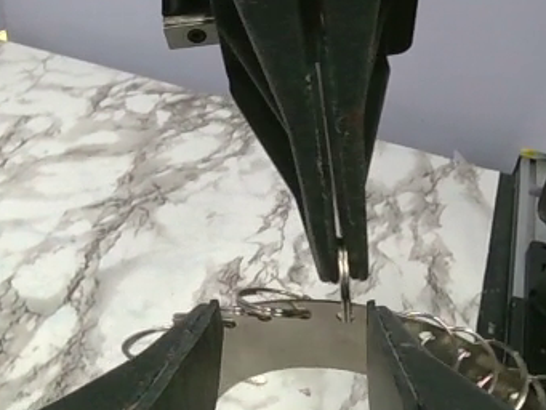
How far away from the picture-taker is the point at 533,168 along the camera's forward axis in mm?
747

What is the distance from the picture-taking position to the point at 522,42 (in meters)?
0.71

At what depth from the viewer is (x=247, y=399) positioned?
0.42 m

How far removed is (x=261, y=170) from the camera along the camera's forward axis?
67.3 centimetres

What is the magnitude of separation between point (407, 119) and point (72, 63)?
445 mm

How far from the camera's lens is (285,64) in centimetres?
14.8

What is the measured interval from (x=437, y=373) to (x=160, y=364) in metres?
0.05

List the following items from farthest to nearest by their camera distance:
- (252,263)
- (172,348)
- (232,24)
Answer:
(252,263), (232,24), (172,348)

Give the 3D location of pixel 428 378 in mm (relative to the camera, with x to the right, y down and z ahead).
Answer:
(25, 28, 96)

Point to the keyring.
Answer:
[292, 343]

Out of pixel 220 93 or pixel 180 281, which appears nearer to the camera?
pixel 180 281

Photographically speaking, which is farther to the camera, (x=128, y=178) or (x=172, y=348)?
(x=128, y=178)

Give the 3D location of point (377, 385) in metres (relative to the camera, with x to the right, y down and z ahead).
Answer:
(0.020, 0.035, 0.118)

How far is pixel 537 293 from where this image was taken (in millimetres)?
517

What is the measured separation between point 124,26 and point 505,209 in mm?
556

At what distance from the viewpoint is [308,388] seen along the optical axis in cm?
43.0

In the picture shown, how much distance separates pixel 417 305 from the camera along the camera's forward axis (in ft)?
1.69

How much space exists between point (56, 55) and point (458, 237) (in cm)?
59.3
